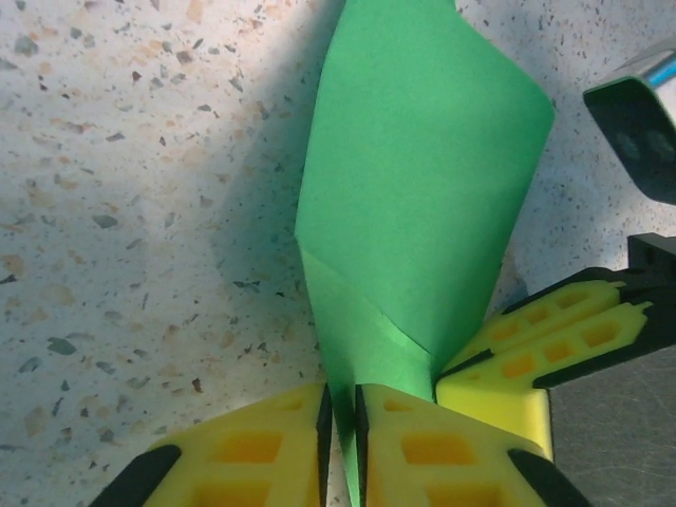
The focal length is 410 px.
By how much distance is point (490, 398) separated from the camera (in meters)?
0.11

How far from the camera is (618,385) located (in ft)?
0.32

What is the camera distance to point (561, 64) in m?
0.17

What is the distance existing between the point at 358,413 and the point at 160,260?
54 mm

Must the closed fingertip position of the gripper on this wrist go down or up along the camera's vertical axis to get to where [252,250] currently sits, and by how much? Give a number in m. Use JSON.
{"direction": "up", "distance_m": 0.035}

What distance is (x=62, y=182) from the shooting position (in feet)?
0.27

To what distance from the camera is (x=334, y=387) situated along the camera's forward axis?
0.351 feet

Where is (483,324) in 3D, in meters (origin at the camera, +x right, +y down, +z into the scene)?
(0.053, 0.026, 0.150)

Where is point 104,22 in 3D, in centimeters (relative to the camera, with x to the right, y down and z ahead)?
(-4.8, -4.7, 8.3)

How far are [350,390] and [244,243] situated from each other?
0.157 feet

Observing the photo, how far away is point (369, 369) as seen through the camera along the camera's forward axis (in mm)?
117

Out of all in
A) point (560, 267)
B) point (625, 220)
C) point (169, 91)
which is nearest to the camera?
point (169, 91)

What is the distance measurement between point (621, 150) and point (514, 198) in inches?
1.42

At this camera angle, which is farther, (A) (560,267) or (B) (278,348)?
(A) (560,267)

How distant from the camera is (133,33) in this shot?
8.6cm

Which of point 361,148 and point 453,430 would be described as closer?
point 453,430

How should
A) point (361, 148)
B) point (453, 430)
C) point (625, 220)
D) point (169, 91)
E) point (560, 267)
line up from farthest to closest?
point (625, 220) → point (560, 267) → point (361, 148) → point (169, 91) → point (453, 430)

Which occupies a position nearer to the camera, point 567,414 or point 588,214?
point 567,414

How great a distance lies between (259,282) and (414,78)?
7.5cm

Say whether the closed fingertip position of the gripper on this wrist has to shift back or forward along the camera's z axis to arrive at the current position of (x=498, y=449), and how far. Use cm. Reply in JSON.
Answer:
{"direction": "back", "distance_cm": 3.1}

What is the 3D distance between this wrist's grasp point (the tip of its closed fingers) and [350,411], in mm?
16

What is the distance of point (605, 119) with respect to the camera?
0.413 ft

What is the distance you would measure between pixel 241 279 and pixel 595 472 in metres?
0.10

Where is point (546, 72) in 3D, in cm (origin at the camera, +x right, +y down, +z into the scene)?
(8.6, -7.4, 16.7)

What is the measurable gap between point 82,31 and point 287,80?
0.148 ft

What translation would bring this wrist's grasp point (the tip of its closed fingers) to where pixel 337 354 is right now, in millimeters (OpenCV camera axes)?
(-1, -7, 19)

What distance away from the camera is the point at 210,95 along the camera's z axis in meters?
0.10
